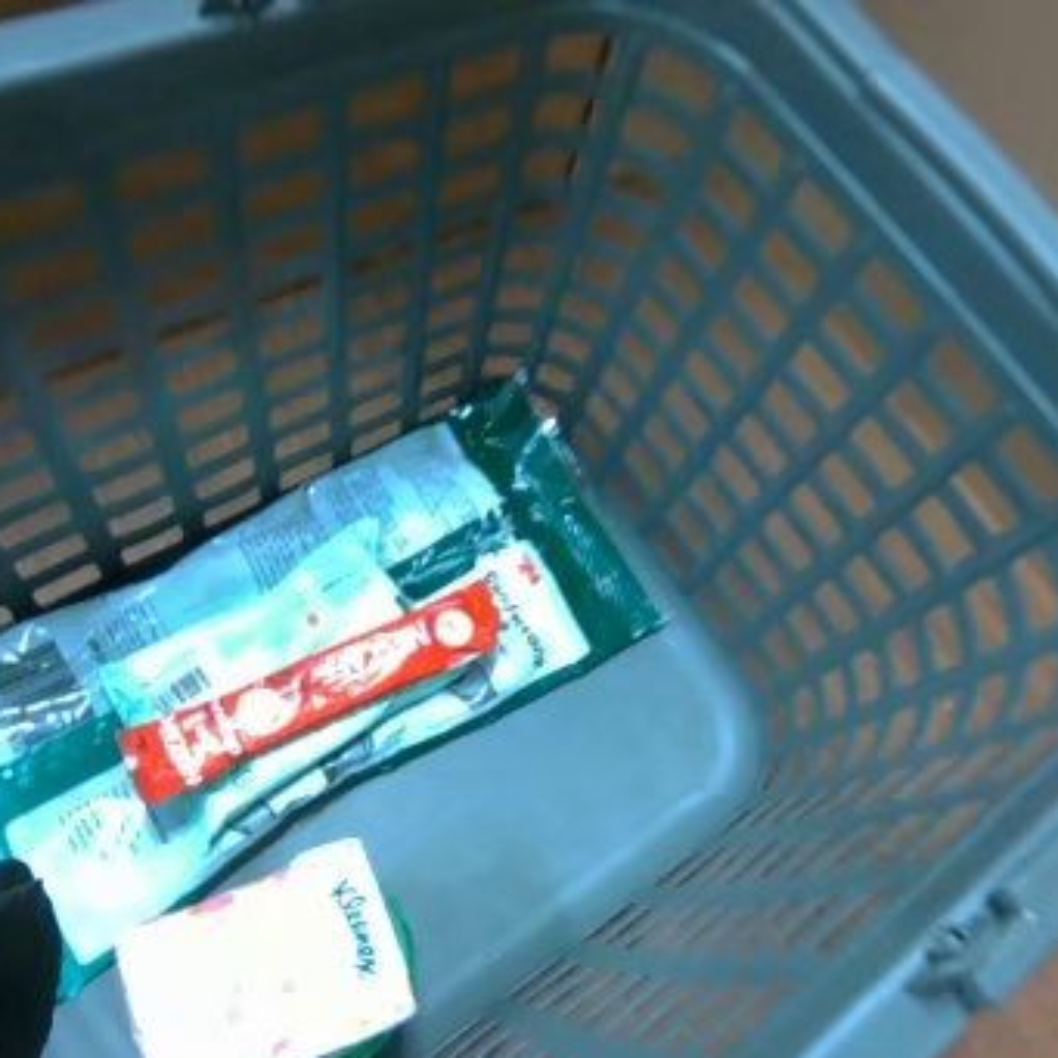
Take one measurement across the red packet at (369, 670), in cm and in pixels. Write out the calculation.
Actual span ≈ 15.0 cm
Endpoints: (132, 770), (499, 616)
Span in the image = √((499 − 132)² + (770 − 616)²) = 398 px
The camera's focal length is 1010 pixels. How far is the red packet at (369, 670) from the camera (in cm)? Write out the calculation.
Distance = focal length × actual span / span in the image = 1010 × 15.0 / 398 = 38.1 cm
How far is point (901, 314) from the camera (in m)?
0.317
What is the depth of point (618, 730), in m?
0.455
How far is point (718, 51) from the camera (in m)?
0.317
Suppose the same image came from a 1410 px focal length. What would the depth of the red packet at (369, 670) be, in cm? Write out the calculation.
Distance = focal length × actual span / span in the image = 1410 × 15.0 / 398 = 53.1 cm
